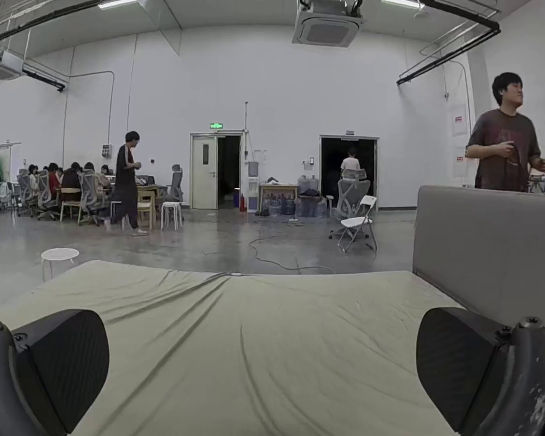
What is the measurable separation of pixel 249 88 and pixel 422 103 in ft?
15.923

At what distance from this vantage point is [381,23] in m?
5.691

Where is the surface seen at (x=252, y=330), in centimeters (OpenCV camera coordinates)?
(-7.0, 42.0, 97.1)

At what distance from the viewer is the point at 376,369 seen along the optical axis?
726 mm

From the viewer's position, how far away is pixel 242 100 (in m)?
7.005

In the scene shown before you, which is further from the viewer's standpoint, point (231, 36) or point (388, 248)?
point (231, 36)

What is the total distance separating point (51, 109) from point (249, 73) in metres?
7.020

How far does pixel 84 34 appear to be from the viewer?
18.502 ft

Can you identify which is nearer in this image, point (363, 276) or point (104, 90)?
point (363, 276)

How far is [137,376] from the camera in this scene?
64.7cm

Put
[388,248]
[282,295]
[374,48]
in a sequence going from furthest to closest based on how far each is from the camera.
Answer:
[374,48] > [388,248] > [282,295]

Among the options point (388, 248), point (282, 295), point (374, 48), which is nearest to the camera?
point (282, 295)

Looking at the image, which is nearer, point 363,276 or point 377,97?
point 363,276

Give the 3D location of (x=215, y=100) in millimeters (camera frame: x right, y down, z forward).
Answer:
(-1605, -3262, 7083)

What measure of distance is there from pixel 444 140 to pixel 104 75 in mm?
10788

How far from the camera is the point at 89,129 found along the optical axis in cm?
745.9

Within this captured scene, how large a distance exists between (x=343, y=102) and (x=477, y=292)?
21.628 ft

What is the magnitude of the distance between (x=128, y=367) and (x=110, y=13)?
8.198m

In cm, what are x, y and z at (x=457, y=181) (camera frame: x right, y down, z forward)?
(523.4, -85.6, 656.9)

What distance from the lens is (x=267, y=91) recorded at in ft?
22.573

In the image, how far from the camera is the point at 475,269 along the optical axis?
1174 mm

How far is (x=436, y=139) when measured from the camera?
649.3 centimetres

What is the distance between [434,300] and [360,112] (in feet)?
21.543
